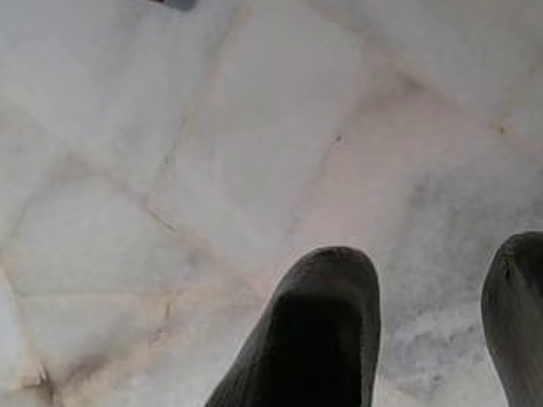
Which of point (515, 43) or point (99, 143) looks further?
point (99, 143)

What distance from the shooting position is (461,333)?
2.160 ft

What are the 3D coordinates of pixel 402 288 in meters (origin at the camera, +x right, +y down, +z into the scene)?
(0.124, 0.080, 0.678)

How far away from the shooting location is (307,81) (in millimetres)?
718

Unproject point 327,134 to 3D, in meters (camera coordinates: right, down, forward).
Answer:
(0.054, -0.066, 0.709)

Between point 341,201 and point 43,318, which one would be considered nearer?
point 341,201

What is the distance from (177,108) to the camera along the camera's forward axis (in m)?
0.766

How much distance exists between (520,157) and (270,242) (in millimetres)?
253

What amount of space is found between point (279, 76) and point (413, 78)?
0.436ft

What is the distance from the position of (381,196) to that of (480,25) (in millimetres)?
184

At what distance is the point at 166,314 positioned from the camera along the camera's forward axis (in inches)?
30.02

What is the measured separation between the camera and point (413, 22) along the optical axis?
0.684m

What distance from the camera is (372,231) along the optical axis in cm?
69.0

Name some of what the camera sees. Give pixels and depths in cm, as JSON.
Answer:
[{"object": "marble floor tiles", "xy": [164, 152], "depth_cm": 76.9}]

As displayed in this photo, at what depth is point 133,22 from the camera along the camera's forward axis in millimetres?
789

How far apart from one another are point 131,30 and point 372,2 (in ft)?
0.842

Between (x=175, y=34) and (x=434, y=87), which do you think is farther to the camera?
(x=175, y=34)

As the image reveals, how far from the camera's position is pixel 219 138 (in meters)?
0.748
